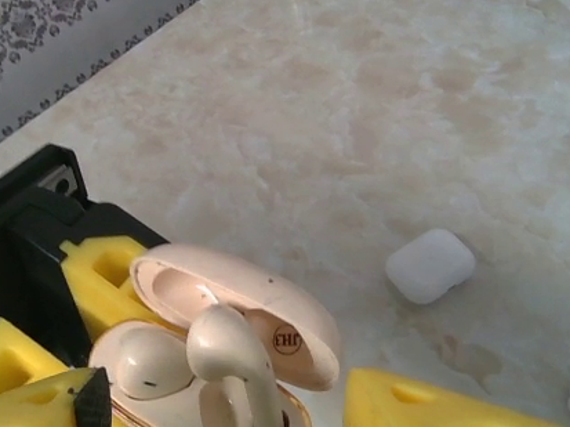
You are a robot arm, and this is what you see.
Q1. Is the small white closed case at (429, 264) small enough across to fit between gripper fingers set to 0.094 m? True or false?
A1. True

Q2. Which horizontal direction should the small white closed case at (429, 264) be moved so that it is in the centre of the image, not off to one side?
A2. Left

